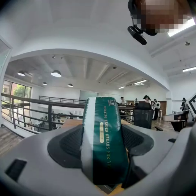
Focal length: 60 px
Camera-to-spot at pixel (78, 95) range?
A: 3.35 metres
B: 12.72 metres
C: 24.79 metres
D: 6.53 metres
D
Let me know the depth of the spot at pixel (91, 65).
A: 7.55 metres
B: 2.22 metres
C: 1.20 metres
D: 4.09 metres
D
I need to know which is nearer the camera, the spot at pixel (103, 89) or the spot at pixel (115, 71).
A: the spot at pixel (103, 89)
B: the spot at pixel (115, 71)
B
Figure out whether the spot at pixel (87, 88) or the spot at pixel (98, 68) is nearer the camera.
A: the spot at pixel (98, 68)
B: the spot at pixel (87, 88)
A
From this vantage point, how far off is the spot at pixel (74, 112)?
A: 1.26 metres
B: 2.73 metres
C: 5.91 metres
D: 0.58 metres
C
